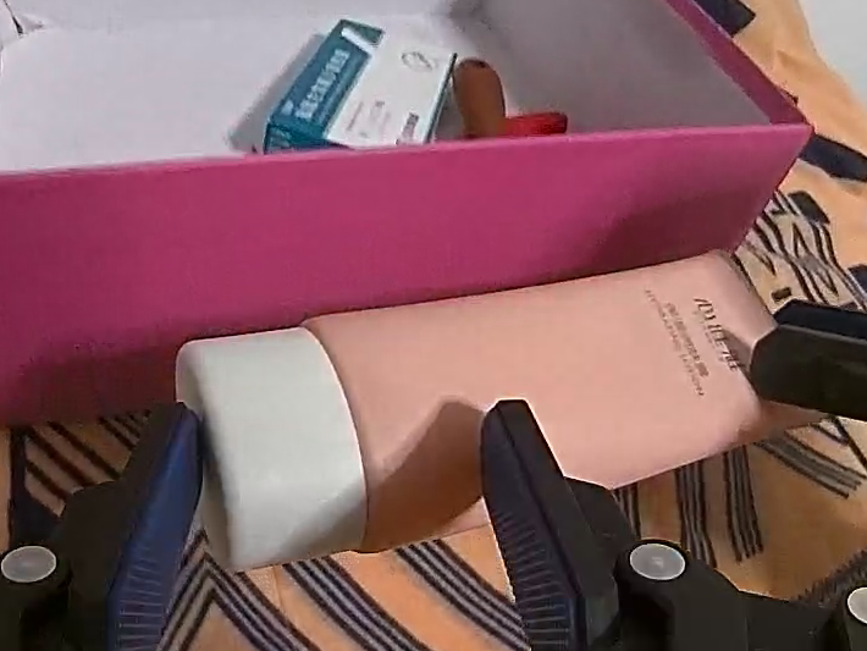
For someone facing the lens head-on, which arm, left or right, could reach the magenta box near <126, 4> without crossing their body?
Right.
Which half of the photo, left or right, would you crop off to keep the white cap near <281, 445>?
Right.
